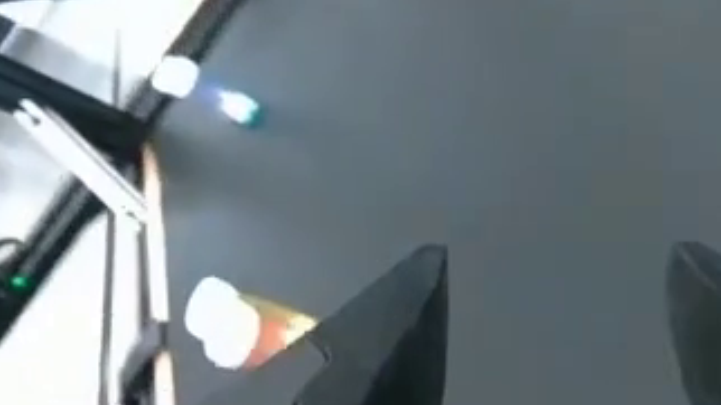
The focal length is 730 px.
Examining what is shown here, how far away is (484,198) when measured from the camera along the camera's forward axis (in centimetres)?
32.5

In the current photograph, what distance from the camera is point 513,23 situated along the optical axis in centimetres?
35.6

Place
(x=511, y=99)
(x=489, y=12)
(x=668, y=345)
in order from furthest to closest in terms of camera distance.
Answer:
(x=489, y=12) > (x=511, y=99) > (x=668, y=345)

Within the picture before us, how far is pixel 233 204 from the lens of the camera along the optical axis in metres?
0.526

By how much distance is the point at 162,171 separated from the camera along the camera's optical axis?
26.25 inches

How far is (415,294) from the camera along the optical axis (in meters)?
0.085

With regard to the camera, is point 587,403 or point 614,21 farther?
point 614,21

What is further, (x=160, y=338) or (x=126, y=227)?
(x=126, y=227)

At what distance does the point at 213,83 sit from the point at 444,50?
0.312 meters

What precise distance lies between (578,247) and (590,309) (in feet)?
0.087

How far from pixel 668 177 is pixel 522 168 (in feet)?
0.242

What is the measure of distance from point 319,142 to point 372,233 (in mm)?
104

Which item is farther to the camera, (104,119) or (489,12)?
(104,119)

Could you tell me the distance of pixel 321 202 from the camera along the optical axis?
1.428 ft

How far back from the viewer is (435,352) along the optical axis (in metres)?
0.092

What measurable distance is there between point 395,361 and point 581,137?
24.1 cm

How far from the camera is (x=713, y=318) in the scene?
83mm

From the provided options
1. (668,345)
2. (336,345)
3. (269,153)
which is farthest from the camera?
(269,153)

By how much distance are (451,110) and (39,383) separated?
0.490 m

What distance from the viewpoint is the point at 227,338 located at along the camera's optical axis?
332mm

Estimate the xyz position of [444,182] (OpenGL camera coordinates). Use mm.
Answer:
(42, 10, -352)

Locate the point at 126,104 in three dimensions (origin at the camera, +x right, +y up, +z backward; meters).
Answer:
(-0.223, 0.097, -0.746)

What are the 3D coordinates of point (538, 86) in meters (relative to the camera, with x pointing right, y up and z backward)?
(0.082, 0.054, -0.323)
